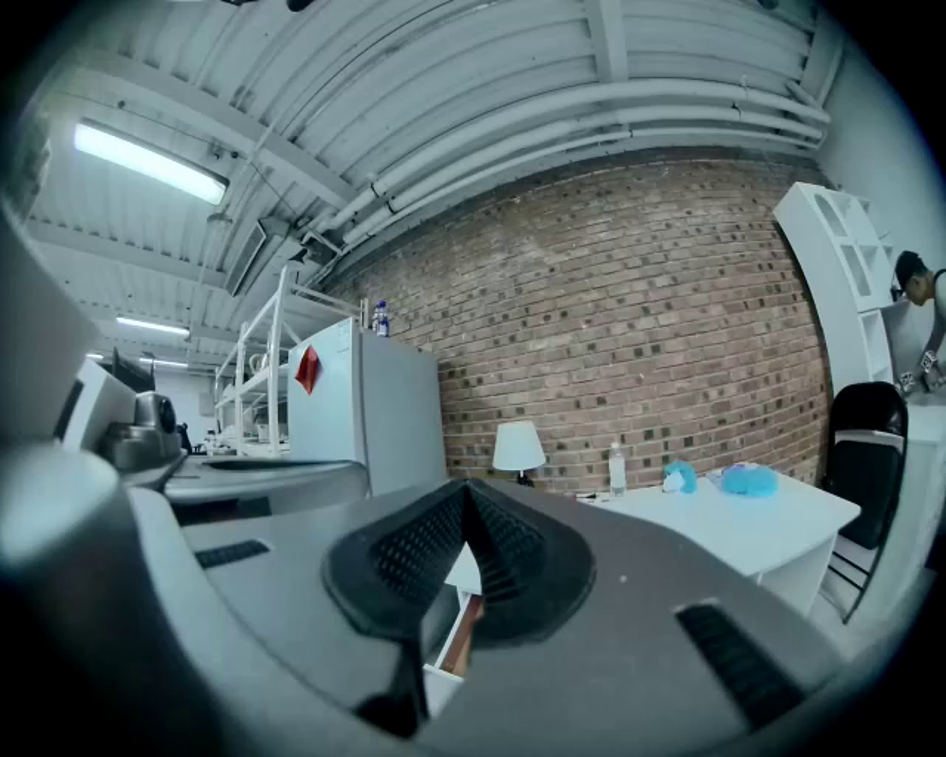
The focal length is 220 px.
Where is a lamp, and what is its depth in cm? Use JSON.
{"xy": [518, 450], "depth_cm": 80.7}
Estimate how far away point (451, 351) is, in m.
1.22
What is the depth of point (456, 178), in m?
1.09
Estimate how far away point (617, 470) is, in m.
0.76
